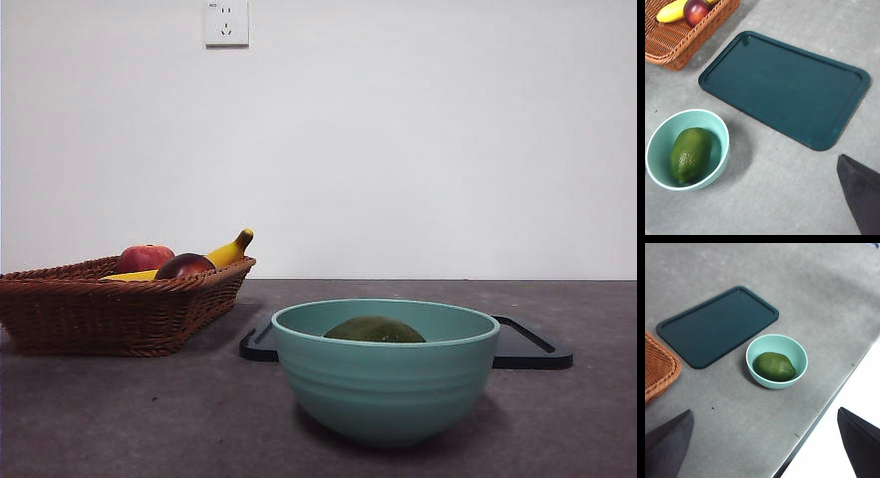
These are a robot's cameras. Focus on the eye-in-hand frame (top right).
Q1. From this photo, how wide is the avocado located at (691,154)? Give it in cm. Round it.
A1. ~5 cm

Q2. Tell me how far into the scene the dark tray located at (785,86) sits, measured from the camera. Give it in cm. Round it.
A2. ~44 cm

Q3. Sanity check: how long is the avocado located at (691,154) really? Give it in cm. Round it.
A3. ~8 cm

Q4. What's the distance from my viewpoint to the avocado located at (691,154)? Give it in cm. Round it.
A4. ~36 cm

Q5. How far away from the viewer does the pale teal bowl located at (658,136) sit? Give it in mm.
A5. ~382 mm

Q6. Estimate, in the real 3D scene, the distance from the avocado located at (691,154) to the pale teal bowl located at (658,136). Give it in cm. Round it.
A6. ~6 cm

